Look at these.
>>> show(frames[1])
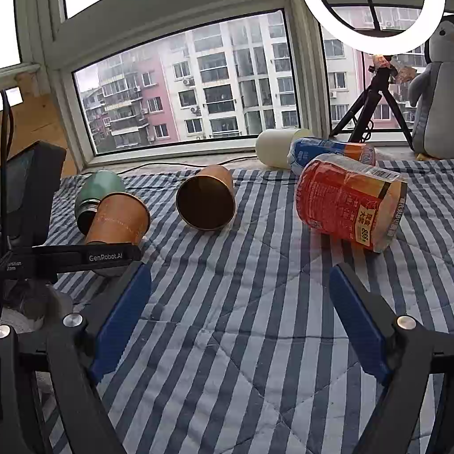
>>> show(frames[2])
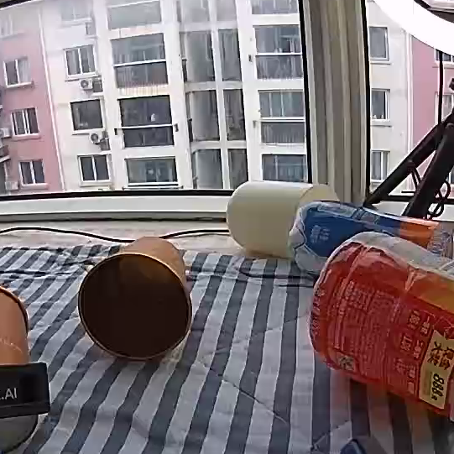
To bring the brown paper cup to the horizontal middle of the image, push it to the right.
